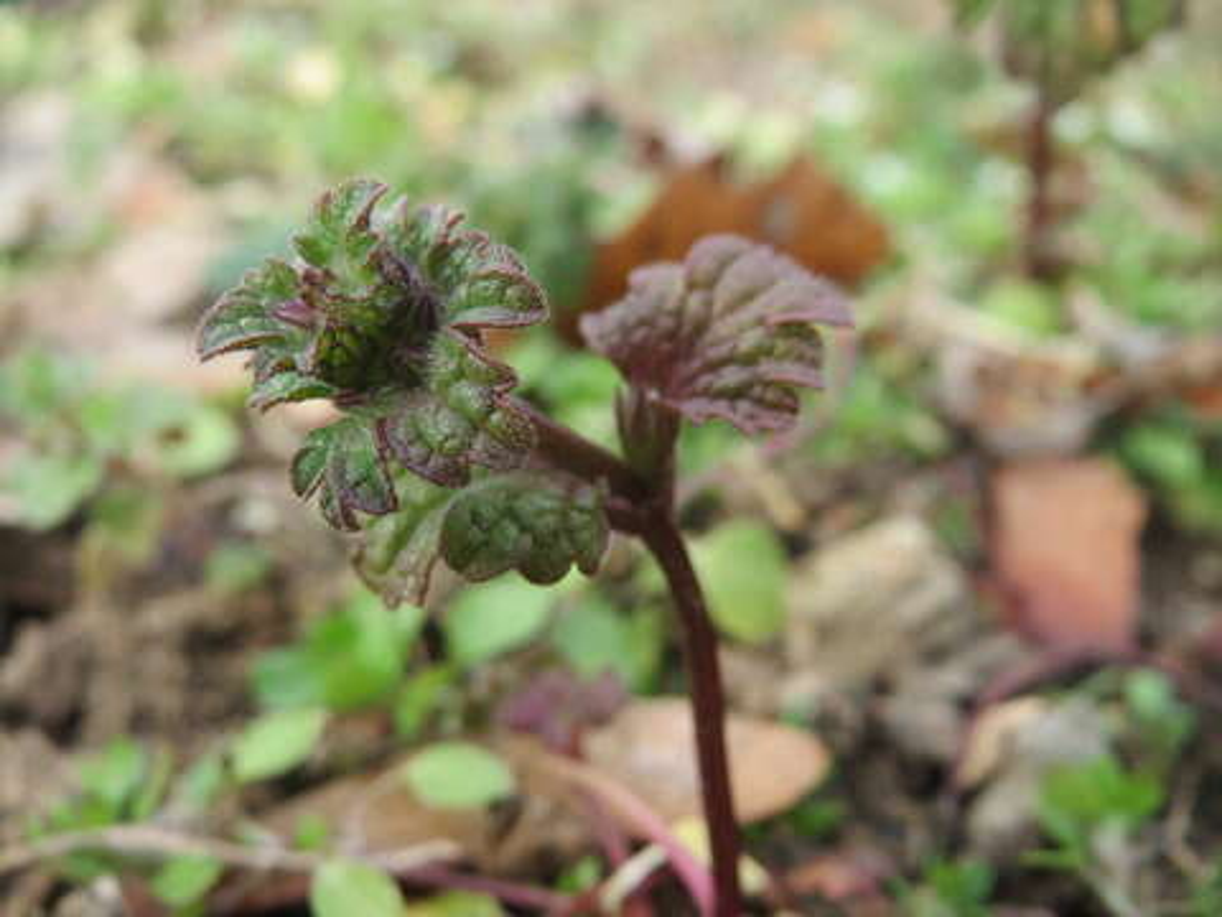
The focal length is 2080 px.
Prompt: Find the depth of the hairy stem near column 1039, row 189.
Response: Looks like 20.9 cm.

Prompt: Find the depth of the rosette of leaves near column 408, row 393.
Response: Looks like 12.6 cm.

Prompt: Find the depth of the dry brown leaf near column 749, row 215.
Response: Looks like 20.6 cm.

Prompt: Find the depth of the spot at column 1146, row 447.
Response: Looks like 18.8 cm.

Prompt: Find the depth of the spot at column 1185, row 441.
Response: Looks like 18.8 cm.

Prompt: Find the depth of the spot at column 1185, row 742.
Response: Looks like 16.7 cm.

